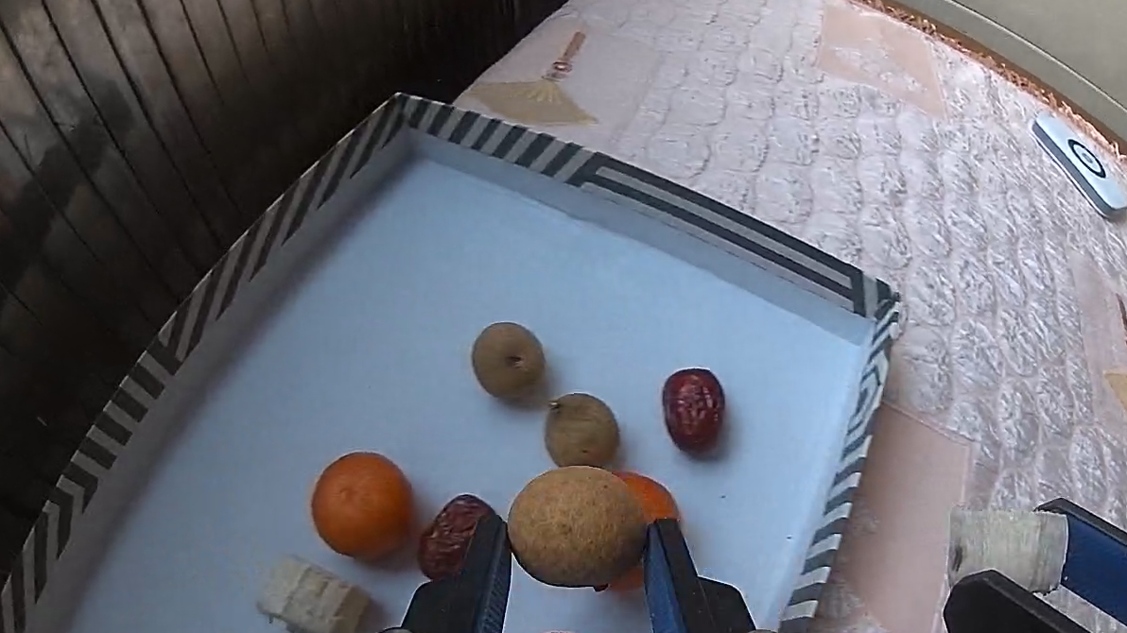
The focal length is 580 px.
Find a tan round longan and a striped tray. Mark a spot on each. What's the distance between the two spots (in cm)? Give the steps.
Tan round longan: at (578, 526), depth: about 10.8 cm
Striped tray: at (138, 387), depth: about 16.4 cm
Difference across the image: about 15.6 cm
Depth difference = 16.4 - 10.8 = 5.6 cm
Total distance = sqrt(difference across the image^2 + depth difference^2) = sqrt(15.6^2 + 5.6^2) = 16.6 cm
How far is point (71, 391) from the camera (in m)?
0.22
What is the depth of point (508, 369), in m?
0.18
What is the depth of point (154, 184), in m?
0.23
